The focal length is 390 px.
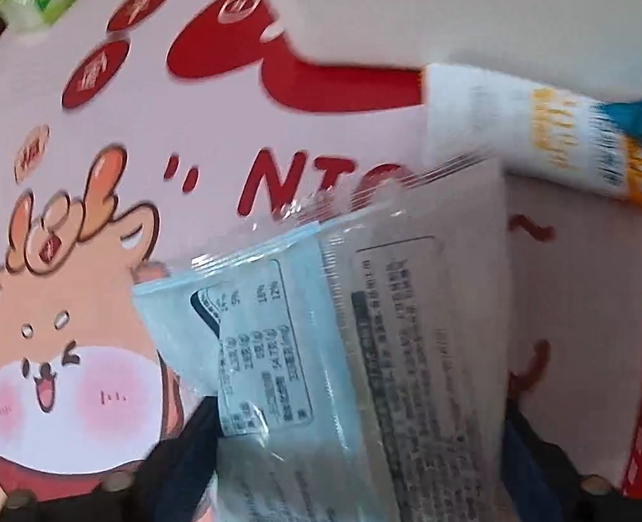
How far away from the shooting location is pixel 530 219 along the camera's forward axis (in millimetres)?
107

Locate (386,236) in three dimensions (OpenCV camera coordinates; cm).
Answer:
(1.3, -0.5, 8.0)

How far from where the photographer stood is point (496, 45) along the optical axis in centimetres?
10.6

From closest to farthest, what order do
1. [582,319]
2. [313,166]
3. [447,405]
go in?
1. [447,405]
2. [582,319]
3. [313,166]

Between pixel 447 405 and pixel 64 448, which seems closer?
pixel 447 405

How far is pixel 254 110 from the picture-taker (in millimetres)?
134

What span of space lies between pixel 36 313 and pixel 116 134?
0.081 m

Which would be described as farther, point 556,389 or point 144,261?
point 144,261

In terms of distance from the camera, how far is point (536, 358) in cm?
9.6

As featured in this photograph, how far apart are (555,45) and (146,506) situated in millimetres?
173

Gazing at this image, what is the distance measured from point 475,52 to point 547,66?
25mm

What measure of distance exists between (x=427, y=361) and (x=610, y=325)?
0.223 ft

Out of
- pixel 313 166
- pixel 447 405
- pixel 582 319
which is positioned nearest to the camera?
pixel 447 405

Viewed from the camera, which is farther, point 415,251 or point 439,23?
point 439,23

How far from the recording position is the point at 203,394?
0.101m

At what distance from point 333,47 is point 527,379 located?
5.10 inches

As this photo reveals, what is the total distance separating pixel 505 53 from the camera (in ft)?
0.347

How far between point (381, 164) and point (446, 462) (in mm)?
88

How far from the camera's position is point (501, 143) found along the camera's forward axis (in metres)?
0.107

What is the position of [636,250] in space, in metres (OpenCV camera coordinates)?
(0.104, -0.007, 0.098)

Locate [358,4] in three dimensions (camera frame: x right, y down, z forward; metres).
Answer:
(0.012, -0.097, 0.123)

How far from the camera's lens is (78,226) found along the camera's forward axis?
135 mm

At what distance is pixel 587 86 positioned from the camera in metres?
0.100
